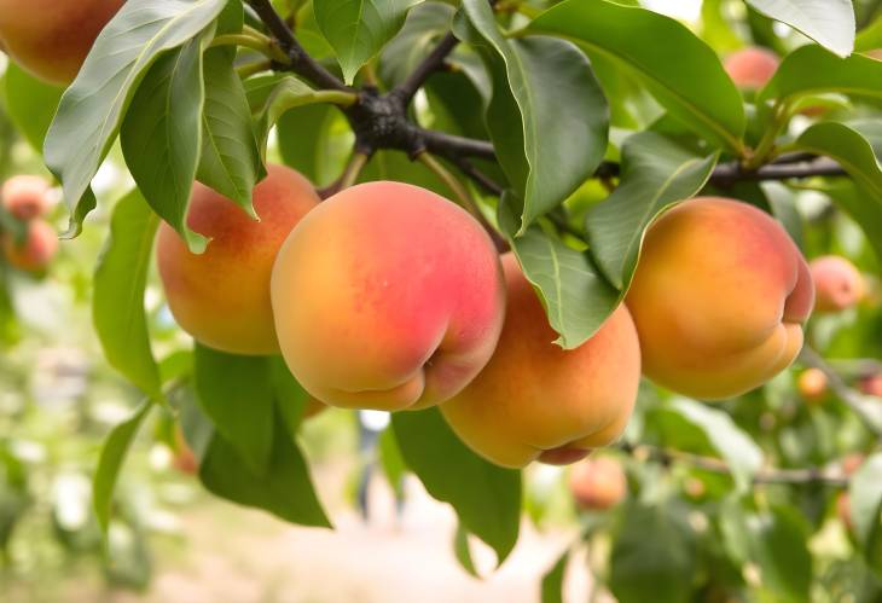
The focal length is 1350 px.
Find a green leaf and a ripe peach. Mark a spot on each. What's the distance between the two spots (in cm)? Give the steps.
Green leaf: at (168, 135), depth ≈ 40.2 cm
Ripe peach: at (388, 297), depth ≈ 40.0 cm
Difference in the image plane ≈ 8.1 cm
Depth difference = 40.2 − 40.0 = 0.2 cm
Straight-line distance = √(difference in the image plane² + depth difference²) = √(8.1² + 0.2²) = 8.1 cm
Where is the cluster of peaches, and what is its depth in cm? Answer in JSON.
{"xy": [481, 311], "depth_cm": 41.7}
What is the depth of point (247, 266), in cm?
43.5
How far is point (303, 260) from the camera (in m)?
0.408
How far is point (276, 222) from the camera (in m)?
0.443
